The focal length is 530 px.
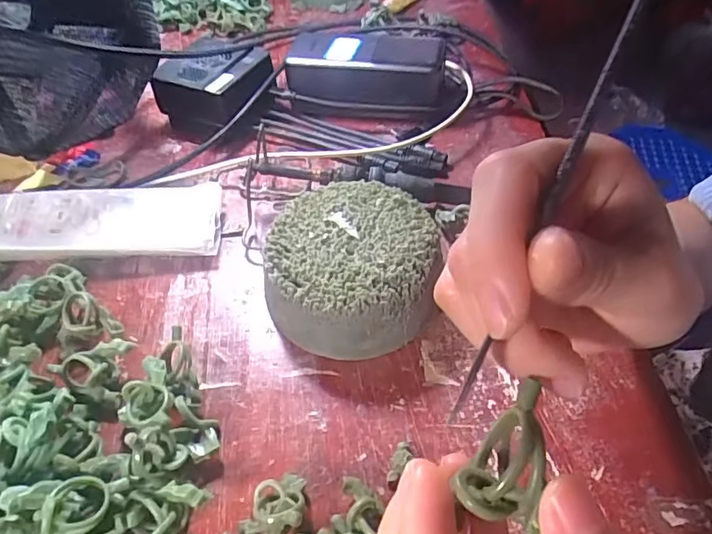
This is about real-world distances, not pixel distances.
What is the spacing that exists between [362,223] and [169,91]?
23.1 cm

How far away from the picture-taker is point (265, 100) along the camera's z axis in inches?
17.56

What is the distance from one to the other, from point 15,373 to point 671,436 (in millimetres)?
340

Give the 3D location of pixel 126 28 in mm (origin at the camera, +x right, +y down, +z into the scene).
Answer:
(-149, -155, 346)

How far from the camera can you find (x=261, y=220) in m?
0.384

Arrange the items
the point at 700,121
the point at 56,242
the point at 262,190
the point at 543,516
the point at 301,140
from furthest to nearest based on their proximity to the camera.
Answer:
the point at 700,121
the point at 301,140
the point at 262,190
the point at 56,242
the point at 543,516

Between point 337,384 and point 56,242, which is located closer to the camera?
point 337,384

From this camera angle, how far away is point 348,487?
246 millimetres

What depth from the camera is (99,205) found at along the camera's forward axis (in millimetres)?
367

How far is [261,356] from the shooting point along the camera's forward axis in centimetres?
31.1

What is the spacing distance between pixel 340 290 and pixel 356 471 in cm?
9.2

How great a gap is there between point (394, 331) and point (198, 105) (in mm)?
257

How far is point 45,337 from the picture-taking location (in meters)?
0.324

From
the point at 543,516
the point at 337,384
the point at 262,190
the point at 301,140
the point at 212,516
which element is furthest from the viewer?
the point at 301,140

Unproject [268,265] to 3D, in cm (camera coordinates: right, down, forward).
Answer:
(-5.0, -0.1, 30.6)

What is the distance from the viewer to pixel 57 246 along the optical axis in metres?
0.352

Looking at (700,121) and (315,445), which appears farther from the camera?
(700,121)

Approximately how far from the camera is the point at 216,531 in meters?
0.249

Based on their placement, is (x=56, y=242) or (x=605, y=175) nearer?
(x=605, y=175)

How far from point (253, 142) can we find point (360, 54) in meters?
0.112

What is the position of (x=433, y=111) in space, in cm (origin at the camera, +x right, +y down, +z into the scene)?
(6.4, -12.8, 43.8)

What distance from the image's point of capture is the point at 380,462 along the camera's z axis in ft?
0.870

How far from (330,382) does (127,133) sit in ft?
1.012
